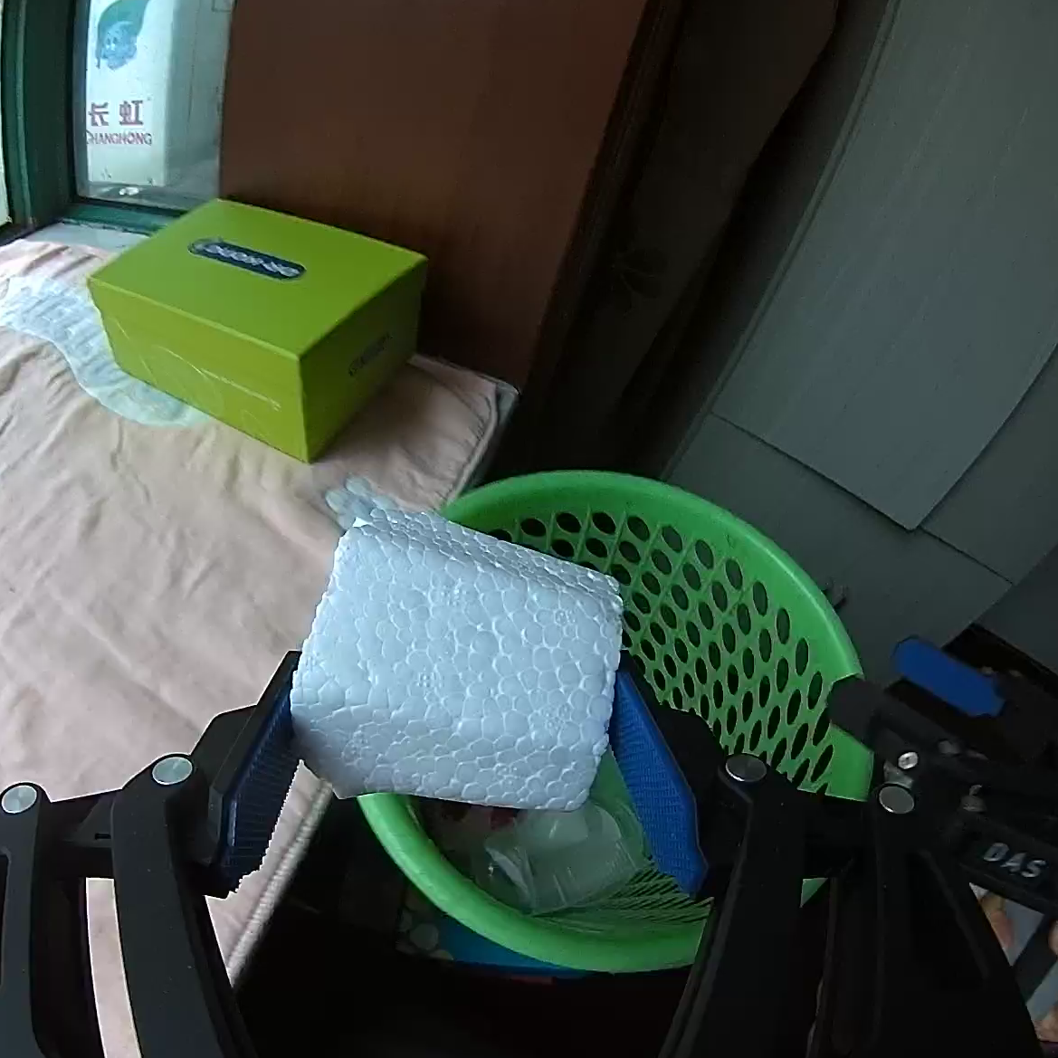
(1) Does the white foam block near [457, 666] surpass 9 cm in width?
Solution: No.
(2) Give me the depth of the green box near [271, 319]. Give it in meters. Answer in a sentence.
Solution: The green box near [271, 319] appears at a camera distance of 0.290 m.
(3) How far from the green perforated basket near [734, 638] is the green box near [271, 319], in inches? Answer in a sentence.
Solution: The straight-line distance between the green box near [271, 319] and the green perforated basket near [734, 638] is 13.9 in.
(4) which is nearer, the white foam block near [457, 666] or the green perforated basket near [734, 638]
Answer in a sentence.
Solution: Weighing the white foam block near [457, 666] against the green perforated basket near [734, 638] for camera distance, the nearer is the white foam block.
